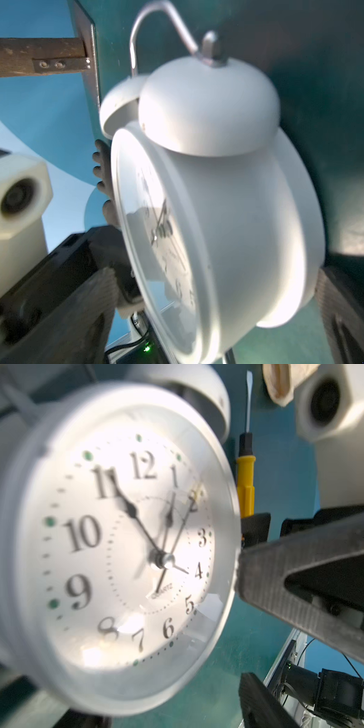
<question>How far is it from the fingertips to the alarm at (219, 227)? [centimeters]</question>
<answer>3.7</answer>
